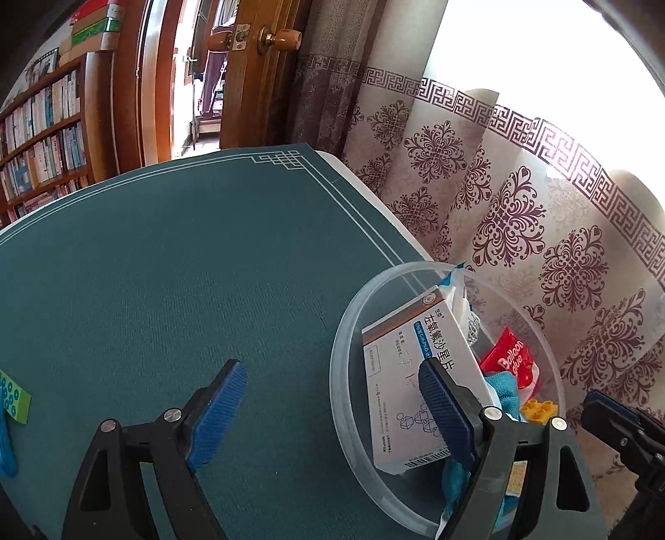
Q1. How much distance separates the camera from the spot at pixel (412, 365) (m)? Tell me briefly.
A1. It's about 0.132 m away.

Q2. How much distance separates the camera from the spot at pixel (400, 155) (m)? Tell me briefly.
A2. It's about 0.452 m away.

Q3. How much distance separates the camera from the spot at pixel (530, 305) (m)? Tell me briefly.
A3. It's about 0.319 m away.

